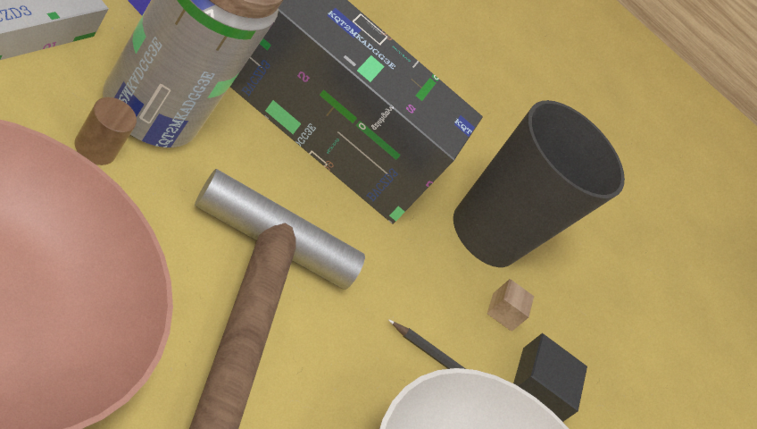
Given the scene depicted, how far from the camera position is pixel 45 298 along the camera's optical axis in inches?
21.98

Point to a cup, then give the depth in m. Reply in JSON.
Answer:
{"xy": [535, 189], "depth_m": 0.723}

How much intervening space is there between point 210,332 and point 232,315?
0.058 feet

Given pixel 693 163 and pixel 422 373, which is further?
pixel 693 163

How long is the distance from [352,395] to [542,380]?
14.3 centimetres

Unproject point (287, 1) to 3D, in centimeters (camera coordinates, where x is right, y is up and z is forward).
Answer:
(-6.1, 14.2, 70.7)

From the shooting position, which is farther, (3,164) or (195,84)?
(195,84)

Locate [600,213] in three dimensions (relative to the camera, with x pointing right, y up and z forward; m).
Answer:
(0.192, 0.001, 0.916)

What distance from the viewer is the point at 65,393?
52.1 centimetres

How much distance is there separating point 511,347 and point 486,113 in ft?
0.799

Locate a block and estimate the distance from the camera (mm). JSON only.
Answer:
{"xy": [552, 376], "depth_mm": 716}

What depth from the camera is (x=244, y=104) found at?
74.3 centimetres

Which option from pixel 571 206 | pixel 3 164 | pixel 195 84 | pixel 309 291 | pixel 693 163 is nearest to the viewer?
pixel 3 164

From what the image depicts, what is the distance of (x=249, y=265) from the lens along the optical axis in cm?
63.6

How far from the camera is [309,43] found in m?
0.701

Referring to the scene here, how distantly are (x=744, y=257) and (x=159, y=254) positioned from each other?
640mm

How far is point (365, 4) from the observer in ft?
2.970

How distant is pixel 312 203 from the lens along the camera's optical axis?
2.369 feet

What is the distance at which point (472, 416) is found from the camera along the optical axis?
2.122 ft
